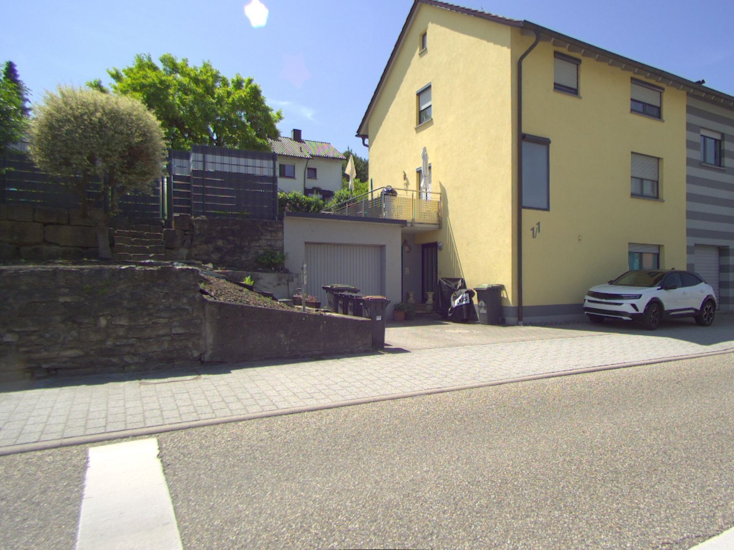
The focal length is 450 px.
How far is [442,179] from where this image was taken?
48.4 ft

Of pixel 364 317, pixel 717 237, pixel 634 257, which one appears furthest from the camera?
pixel 717 237

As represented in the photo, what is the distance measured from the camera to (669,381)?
6.32 meters

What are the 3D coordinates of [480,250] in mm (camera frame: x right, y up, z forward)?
(3350, 698, 13114)

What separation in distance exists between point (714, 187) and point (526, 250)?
33.6 ft

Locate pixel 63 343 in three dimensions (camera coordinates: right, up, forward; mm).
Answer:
(-3810, -830, 5805)

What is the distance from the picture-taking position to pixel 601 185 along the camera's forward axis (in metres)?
13.9

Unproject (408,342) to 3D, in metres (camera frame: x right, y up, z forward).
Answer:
(0.80, -1.25, 8.70)

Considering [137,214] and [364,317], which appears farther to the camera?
[137,214]

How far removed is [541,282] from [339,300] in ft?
21.6

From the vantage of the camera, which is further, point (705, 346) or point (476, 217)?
point (476, 217)

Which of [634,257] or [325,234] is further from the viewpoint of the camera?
[634,257]

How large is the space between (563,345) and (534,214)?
16.5ft

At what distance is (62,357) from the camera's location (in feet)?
19.1

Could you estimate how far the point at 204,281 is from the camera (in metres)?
7.92

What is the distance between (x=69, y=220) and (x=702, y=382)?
12058 mm

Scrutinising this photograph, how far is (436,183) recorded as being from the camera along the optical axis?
15030mm

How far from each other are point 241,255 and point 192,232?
4.03 ft

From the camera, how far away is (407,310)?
13.5 meters

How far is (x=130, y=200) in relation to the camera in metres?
11.6

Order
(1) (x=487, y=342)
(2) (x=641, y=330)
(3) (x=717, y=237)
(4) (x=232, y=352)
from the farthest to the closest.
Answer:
(3) (x=717, y=237) → (2) (x=641, y=330) → (1) (x=487, y=342) → (4) (x=232, y=352)

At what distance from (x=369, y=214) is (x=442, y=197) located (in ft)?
7.98

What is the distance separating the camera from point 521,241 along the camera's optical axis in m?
12.4
